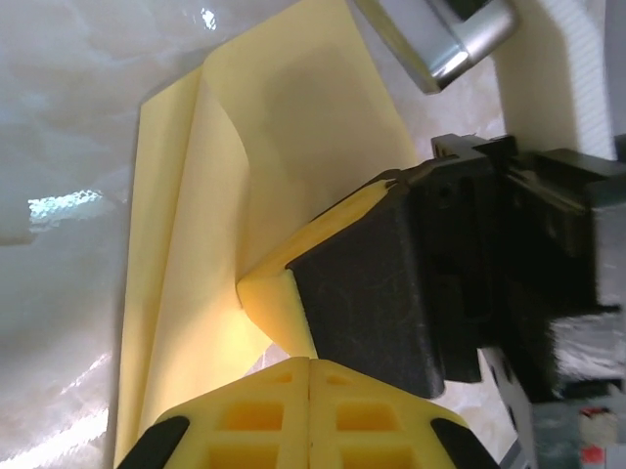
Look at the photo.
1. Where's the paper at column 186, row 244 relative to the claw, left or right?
Left.
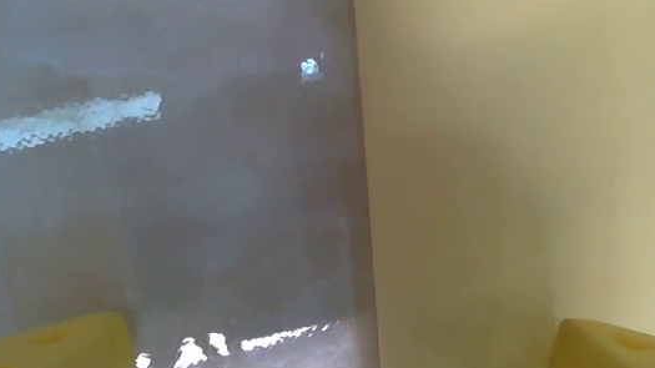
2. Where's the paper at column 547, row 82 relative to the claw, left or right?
Right.
